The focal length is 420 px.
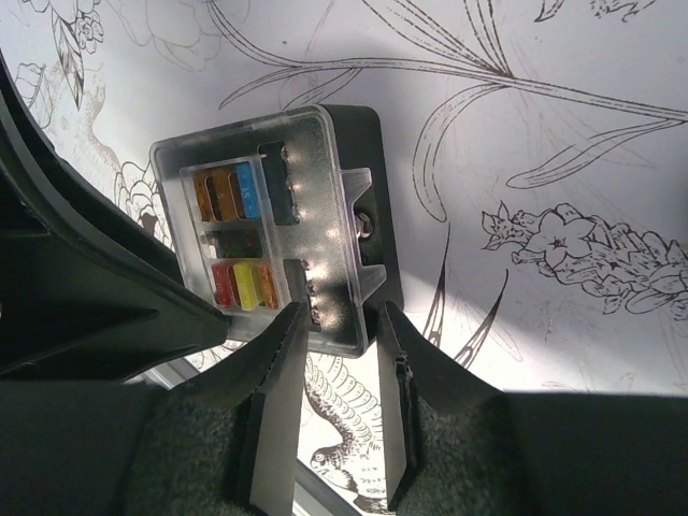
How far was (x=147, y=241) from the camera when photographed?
16.9 cm

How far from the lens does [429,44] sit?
139 millimetres

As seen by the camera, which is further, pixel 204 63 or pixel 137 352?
pixel 204 63

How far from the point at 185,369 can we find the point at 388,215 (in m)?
0.19

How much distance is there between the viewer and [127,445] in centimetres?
3.2

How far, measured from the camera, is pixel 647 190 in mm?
120

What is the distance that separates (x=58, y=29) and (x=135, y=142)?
0.262 feet

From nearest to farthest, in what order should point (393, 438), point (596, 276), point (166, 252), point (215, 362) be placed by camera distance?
point (393, 438) → point (596, 276) → point (166, 252) → point (215, 362)

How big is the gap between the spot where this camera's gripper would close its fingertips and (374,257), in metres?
0.03

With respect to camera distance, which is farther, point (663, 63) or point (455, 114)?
point (455, 114)

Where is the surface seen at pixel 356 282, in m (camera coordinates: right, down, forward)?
(0.003, 0.007, 0.137)

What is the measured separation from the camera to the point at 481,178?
143mm

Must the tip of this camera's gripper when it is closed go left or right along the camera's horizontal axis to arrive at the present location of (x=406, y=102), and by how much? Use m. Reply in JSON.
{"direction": "right", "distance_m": 0.027}

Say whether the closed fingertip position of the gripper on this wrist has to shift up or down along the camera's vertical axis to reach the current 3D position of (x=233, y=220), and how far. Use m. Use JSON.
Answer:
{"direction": "up", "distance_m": 0.032}

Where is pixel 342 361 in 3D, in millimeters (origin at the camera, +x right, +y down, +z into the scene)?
(-2, 47, 198)

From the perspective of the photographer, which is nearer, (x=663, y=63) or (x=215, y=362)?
(x=663, y=63)

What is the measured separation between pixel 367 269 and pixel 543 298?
0.201 ft

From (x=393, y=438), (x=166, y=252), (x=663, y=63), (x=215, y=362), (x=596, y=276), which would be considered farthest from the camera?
(x=215, y=362)

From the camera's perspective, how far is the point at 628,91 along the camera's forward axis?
11.6 cm

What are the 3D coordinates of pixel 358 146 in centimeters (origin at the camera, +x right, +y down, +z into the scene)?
(0.4, -3.7, 13.9)

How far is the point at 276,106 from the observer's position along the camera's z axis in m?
0.18

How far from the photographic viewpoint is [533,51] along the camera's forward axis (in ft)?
0.41

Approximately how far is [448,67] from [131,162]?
0.601 feet

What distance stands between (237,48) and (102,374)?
138 mm

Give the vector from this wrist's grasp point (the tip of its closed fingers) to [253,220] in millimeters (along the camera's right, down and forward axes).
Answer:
(-28, -32, 1)

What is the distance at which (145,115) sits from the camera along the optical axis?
8.61 inches

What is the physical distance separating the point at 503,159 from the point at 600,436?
0.391ft
